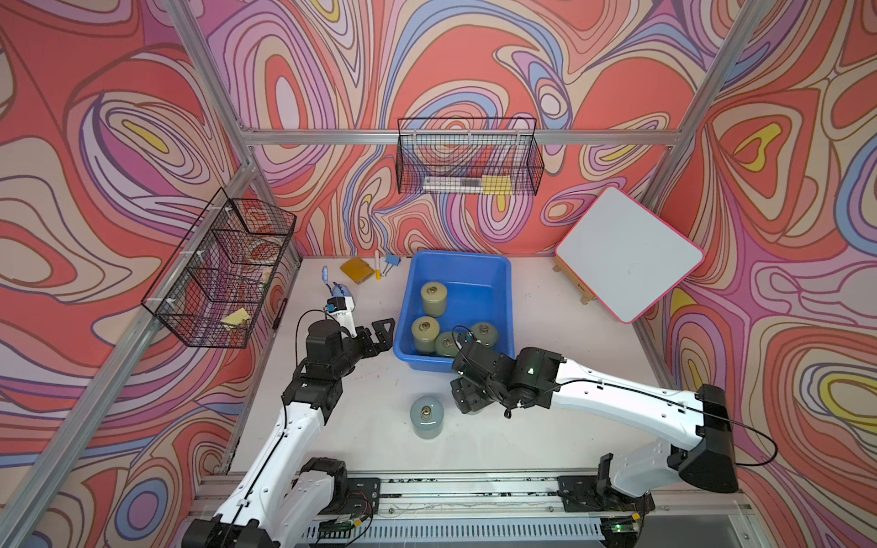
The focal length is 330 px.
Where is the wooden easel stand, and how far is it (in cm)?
(561, 264), 113.2 cm
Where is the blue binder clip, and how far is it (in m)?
(391, 260), 1.209 m
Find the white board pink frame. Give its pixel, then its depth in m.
(629, 264), 0.978 m
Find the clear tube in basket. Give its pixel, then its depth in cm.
(454, 185), 83.6 cm
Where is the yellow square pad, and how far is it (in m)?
(356, 269), 1.180 m
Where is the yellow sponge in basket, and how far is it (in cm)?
(241, 315), 72.7 cm
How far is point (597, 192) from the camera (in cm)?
106.2
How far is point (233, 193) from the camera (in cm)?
85.2
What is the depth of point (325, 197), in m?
1.073
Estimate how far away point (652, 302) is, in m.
0.928
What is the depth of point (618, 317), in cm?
100.0
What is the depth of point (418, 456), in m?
0.822
